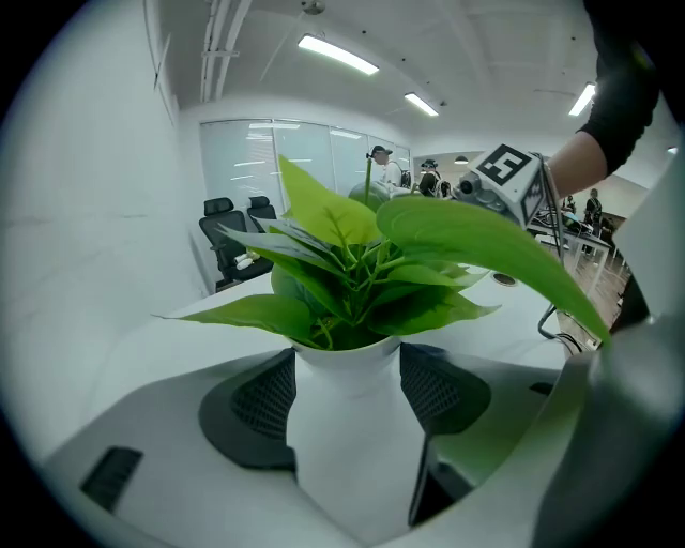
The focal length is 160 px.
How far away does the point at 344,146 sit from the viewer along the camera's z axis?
9.081 ft

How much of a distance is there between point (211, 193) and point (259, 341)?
255.5 cm

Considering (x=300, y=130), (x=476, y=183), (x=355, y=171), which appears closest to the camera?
(x=476, y=183)

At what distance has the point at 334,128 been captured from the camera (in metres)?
2.507

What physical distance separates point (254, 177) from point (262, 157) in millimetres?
335

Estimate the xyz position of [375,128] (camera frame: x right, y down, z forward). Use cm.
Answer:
(74.2, -333.4, 301.7)

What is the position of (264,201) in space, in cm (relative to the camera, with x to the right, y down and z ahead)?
(-116.5, -103.4, 215.4)

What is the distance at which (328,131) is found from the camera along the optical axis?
8.060 feet

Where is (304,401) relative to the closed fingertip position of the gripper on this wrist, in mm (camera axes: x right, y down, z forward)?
(-54, 101, 47)

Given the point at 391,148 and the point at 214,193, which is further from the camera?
the point at 391,148

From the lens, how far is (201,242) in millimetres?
1767

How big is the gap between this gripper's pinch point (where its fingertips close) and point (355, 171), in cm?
375.0

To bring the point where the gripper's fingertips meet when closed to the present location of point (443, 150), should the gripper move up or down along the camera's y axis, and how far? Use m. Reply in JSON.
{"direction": "up", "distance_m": 3.359}

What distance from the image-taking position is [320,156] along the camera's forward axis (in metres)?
2.571

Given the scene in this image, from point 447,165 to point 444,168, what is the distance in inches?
5.18

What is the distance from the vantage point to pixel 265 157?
204.9cm

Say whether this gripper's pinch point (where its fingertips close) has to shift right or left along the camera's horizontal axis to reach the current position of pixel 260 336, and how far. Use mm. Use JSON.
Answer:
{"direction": "left", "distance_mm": 150}

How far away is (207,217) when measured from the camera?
136.5cm

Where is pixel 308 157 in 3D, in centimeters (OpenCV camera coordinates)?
(-60.6, -199.0, 245.9)

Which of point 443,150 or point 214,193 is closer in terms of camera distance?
point 214,193

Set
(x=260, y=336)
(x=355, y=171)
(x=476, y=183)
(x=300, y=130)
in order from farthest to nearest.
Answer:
(x=355, y=171) > (x=300, y=130) > (x=260, y=336) > (x=476, y=183)

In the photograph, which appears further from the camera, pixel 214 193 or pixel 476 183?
pixel 214 193

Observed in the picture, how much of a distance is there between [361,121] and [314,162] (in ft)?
5.271

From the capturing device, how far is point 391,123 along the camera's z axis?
10.581 feet

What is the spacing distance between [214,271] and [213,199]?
1.104 m

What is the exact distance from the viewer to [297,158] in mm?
2345

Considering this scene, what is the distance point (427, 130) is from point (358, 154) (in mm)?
2497
